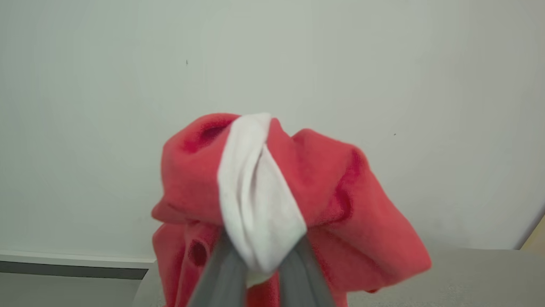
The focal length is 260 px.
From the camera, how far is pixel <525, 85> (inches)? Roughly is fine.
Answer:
It's roughly 27 inches from the lens.
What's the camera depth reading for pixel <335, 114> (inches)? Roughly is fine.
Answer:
Roughly 24 inches from the viewpoint.
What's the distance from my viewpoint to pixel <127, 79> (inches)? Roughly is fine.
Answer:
Its depth is about 20 inches.
